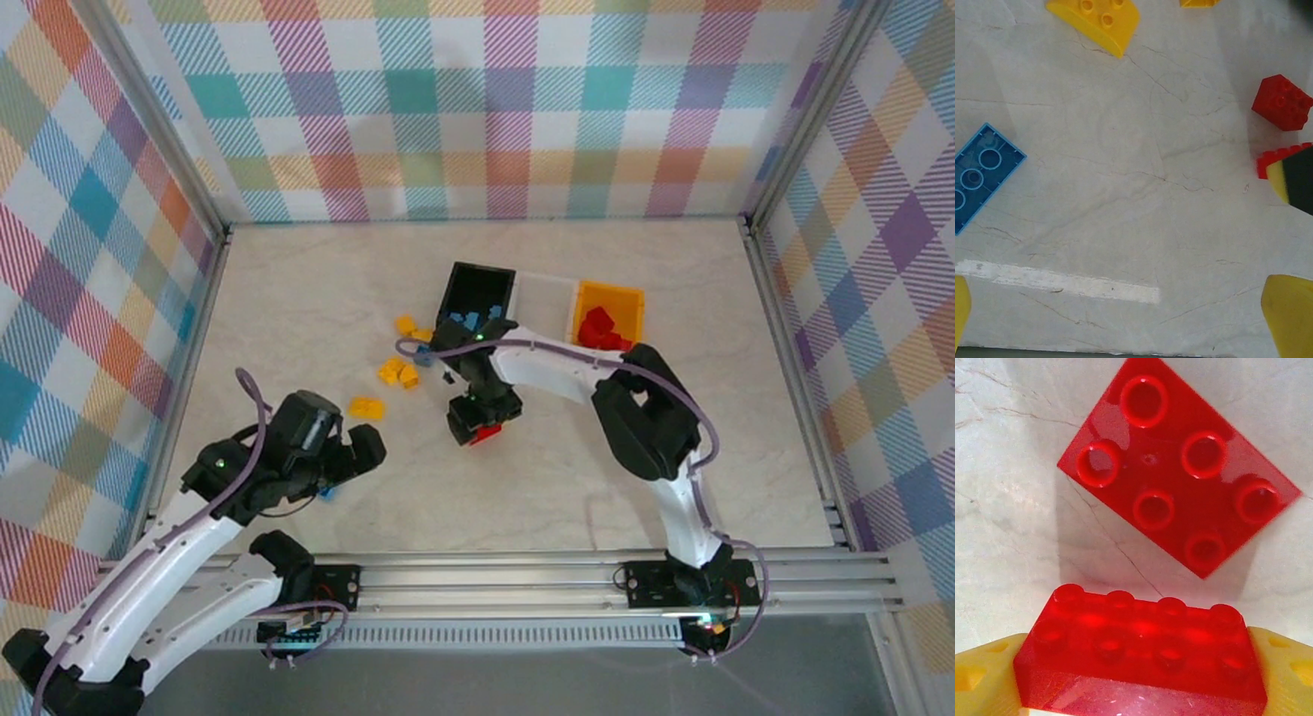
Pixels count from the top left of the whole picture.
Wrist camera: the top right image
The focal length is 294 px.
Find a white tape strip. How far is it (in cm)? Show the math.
Position in the image: (1059, 279)
Edge pixels: (1054, 292), (1057, 272)
Size in pixels = sqrt((1057 - 1054)^2 + (292 - 272)^2) = 20 px
True size: about 1.5 cm
Depth = focal length * true size / size in pixels = 294 * 1.5 / 20 = 22.1 cm
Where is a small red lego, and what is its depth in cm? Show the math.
Position in the image: (1283, 101)
Edge pixels: (1259, 87), (1307, 120)
Size in pixels = sqrt((1307 - 1259)^2 + (120 - 87)^2) = 58 px
True size: about 5.2 cm
Depth = focal length * true size / size in pixels = 294 * 5.2 / 58 = 26.4 cm
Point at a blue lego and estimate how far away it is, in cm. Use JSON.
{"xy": [969, 178], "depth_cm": 17.6}
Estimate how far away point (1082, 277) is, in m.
0.227
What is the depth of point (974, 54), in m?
0.190
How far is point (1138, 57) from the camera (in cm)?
22.9
